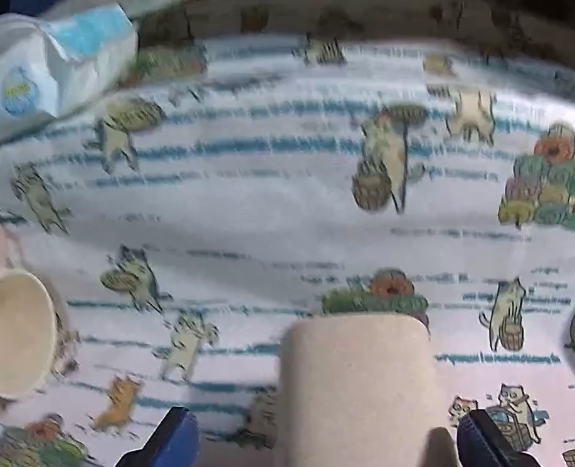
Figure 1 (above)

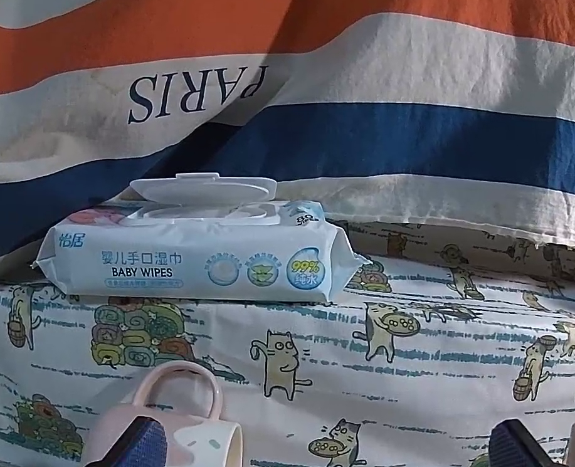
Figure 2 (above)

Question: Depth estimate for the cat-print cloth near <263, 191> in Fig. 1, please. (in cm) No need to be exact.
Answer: 19 centimeters.

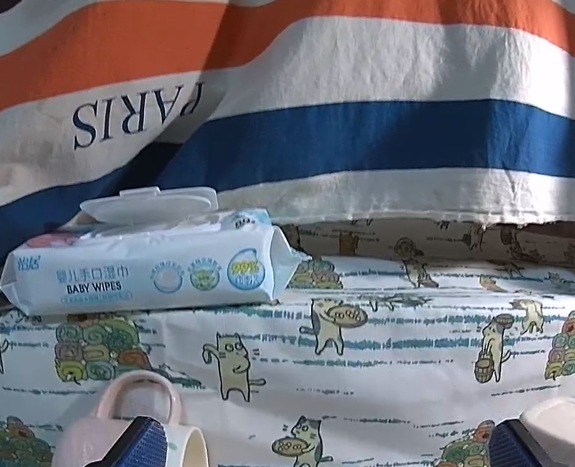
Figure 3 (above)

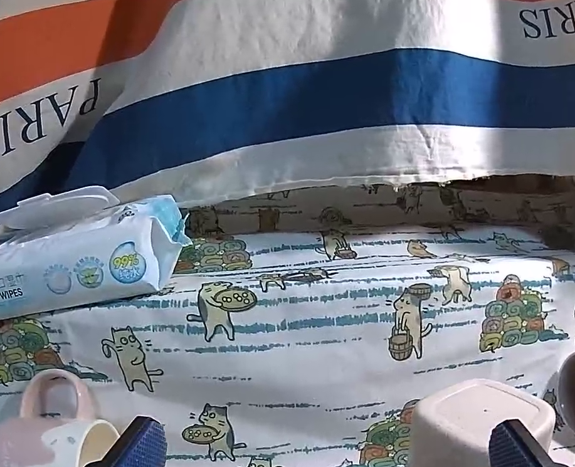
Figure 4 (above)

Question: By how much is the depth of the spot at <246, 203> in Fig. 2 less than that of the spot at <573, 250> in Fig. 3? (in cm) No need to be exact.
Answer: 16 centimeters.

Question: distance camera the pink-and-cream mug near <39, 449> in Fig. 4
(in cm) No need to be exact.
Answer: 17 centimeters.

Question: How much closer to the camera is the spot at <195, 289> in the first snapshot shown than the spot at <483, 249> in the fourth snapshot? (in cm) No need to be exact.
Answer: 11 centimeters.

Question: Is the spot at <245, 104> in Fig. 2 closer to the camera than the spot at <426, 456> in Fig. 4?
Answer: No.

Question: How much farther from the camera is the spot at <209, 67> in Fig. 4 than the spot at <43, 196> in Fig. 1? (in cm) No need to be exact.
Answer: 8 centimeters.

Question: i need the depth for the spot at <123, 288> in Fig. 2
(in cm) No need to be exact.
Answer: 23 centimeters.

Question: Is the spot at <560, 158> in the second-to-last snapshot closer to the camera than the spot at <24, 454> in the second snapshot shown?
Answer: No.

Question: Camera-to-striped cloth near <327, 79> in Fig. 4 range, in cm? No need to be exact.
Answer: 30 centimeters.

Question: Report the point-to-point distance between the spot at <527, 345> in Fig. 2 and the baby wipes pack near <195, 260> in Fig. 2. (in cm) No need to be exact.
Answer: 24 centimeters.

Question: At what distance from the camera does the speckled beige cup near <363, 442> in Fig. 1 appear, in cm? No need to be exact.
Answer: 10 centimeters.

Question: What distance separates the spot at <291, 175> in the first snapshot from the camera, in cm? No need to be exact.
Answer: 19 centimeters.

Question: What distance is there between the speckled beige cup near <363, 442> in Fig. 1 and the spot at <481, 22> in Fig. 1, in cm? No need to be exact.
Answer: 33 centimeters.

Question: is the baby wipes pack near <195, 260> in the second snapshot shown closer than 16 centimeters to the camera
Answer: No.

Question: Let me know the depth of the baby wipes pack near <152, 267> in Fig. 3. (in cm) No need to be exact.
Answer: 23 centimeters.

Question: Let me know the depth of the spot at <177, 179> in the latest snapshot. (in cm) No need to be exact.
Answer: 32 centimeters.

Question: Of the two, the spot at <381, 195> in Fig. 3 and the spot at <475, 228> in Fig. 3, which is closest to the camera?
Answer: The spot at <381, 195> in Fig. 3.

